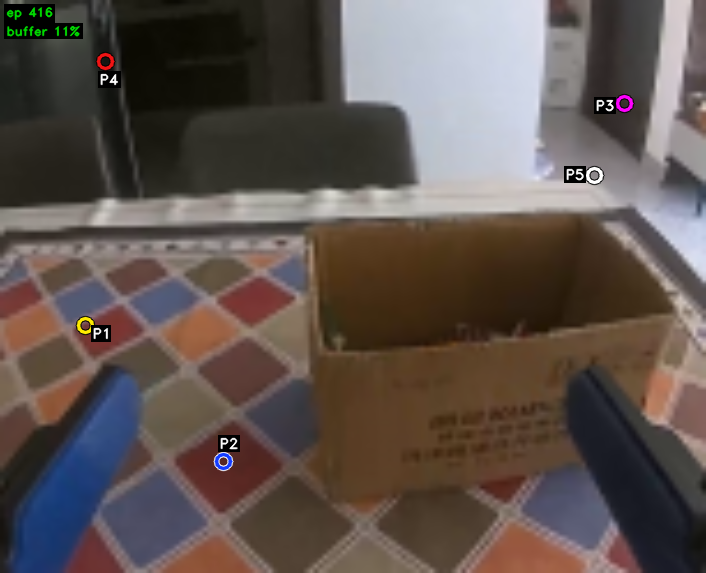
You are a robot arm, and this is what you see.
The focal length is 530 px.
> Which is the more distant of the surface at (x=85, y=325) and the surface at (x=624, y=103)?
The surface at (x=624, y=103)
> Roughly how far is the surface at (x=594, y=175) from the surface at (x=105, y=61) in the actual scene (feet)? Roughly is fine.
~8 ft
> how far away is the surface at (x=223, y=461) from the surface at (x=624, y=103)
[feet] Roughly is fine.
~11 ft
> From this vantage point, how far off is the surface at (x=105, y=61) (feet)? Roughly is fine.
~5 ft
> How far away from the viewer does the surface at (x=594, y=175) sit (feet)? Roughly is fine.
~8 ft
